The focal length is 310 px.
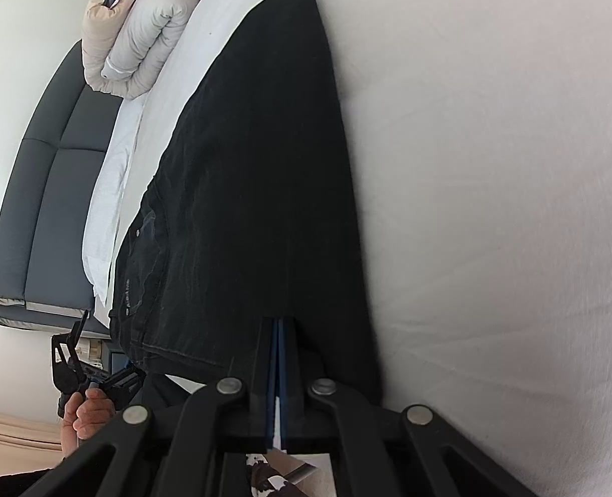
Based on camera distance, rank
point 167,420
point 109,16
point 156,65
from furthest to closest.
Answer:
point 156,65, point 109,16, point 167,420

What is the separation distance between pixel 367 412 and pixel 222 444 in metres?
0.04

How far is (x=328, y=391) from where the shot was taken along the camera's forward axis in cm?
7.9

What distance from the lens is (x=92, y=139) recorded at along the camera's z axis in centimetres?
174.2

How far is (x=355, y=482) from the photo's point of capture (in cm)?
4.8

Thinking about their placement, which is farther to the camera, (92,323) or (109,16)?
(92,323)

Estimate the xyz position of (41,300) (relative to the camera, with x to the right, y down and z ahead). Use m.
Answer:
(-1.588, 0.321, 1.360)

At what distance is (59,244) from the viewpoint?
1500mm

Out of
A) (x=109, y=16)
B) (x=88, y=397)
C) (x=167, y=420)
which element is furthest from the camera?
(x=109, y=16)

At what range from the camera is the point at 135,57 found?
108.0cm

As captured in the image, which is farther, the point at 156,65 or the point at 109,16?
the point at 156,65

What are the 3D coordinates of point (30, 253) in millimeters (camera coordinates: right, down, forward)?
(-1719, 32, 1385)

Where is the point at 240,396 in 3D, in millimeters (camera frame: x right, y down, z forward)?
(-17, 39, 75)

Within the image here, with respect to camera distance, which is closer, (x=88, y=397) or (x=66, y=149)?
(x=88, y=397)

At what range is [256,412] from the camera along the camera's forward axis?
73mm

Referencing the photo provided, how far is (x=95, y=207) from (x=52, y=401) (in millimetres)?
1227

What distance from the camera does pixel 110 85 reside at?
130.0cm

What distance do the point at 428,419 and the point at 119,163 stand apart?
1.63 m

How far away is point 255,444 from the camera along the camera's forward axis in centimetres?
6.5

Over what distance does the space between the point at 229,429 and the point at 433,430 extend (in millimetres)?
50

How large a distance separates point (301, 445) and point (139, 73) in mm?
1698

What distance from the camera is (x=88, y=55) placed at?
39.81 inches

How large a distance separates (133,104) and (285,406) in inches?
75.51
